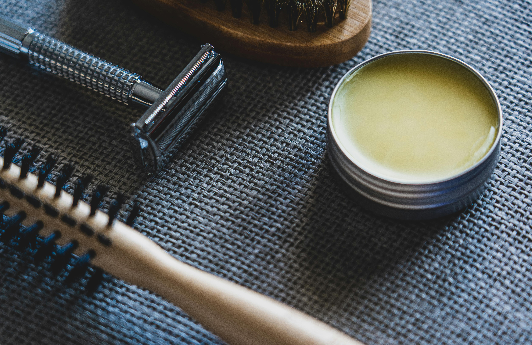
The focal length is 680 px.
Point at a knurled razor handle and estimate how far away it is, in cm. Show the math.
Location: (81, 67)
Edge pixels: (28, 44), (132, 90)
Apparent span = sqrt((132 - 28)^2 + (90 - 44)^2) = 114 px
Actual span ≈ 3.6 cm
Depth = focal length * actual span / apparent span = 680 * 3.6 / 114 = 21.5 cm
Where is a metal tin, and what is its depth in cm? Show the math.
Location: (411, 192)
Edge pixels: (332, 166), (491, 171)
Apparent span = sqrt((491 - 332)^2 + (171 - 166)^2) = 159 px
Actual span ≈ 4.5 cm
Depth = focal length * actual span / apparent span = 680 * 4.5 / 159 = 19.2 cm
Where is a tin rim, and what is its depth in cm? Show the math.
Location: (413, 182)
Edge pixels: (327, 115), (501, 120)
Apparent span = sqrt((501 - 327)^2 + (120 - 115)^2) = 174 px
Actual span ≈ 5.0 cm
Depth = focal length * actual span / apparent span = 680 * 5.0 / 174 = 19.5 cm
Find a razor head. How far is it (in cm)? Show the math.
Location: (177, 111)
Edge pixels: (139, 163), (219, 55)
Apparent span = sqrt((219 - 139)^2 + (163 - 55)^2) = 134 px
Actual span ≈ 4.1 cm
Depth = focal length * actual span / apparent span = 680 * 4.1 / 134 = 20.8 cm
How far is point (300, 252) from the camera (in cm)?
19.8
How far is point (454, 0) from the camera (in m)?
0.242
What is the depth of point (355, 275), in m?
0.193
